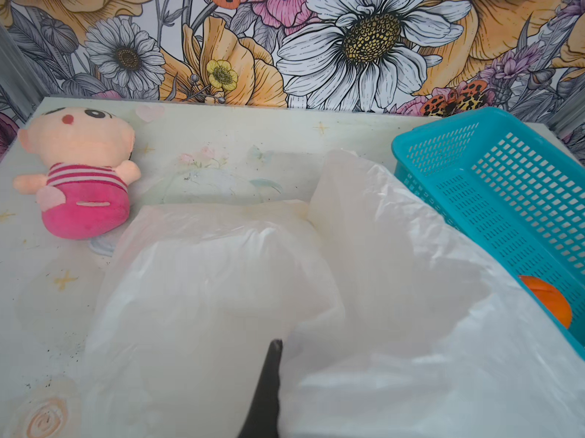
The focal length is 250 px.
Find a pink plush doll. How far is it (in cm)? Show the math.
Pixel: (80, 140)
Opposite edges: (71, 239), (83, 107)
Apparent span = √((83 − 71)² + (239 − 107)²) = 133 px
Real span ≈ 16.3 cm
Distance from the camera = focal length × real span / apparent span = 250 × 16.3 / 133 = 30.6 cm
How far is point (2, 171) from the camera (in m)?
0.367
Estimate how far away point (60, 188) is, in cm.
28.7
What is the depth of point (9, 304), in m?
0.279
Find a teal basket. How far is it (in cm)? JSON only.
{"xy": [560, 229], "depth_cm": 39.8}
